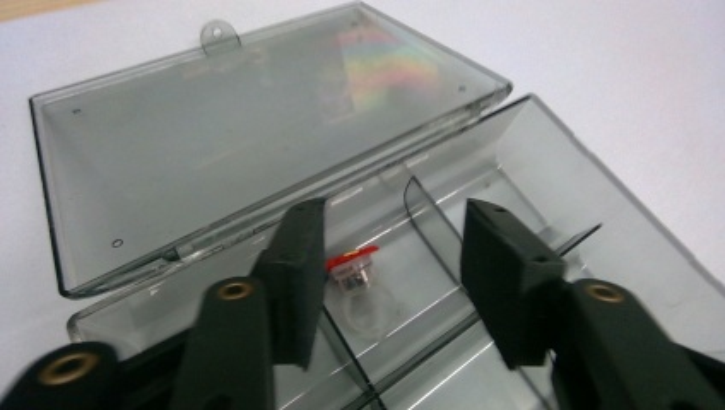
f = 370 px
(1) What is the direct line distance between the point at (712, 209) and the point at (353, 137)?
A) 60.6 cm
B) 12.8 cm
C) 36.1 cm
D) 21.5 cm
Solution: D
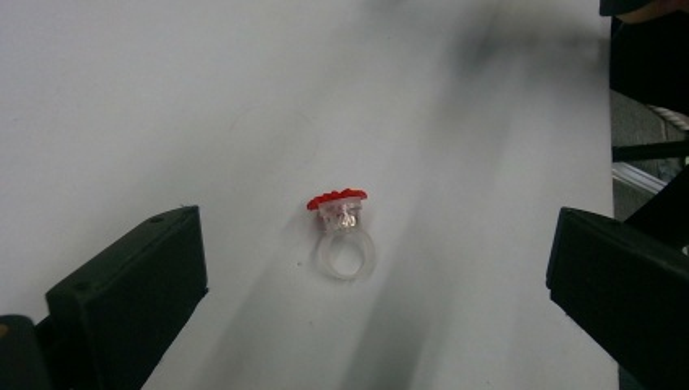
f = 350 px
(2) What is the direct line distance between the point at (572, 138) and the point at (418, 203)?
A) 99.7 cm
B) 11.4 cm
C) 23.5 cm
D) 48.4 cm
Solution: B
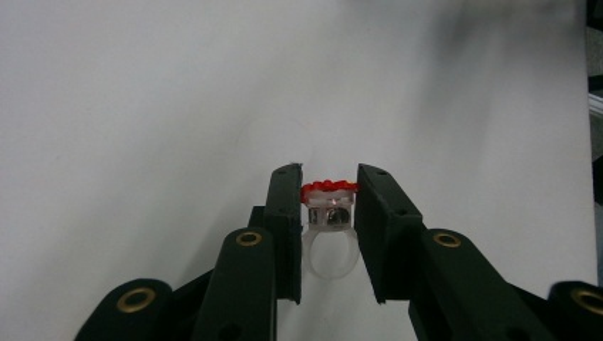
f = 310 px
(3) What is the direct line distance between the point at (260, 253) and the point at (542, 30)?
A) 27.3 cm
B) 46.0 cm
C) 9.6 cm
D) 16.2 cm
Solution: A
